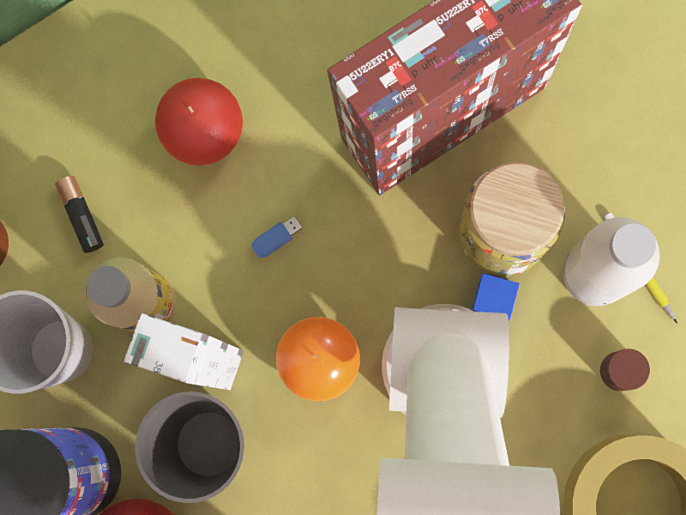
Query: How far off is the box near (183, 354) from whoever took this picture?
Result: 30.0 inches
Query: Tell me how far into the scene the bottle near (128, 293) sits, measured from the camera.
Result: 33.5 inches
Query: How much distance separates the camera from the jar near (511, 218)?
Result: 33.4 inches
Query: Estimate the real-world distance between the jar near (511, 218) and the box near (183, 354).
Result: 10.4 inches
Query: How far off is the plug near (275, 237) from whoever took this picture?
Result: 37.9 inches
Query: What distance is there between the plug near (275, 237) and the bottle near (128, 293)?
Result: 6.3 inches
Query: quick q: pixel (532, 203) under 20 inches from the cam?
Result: no
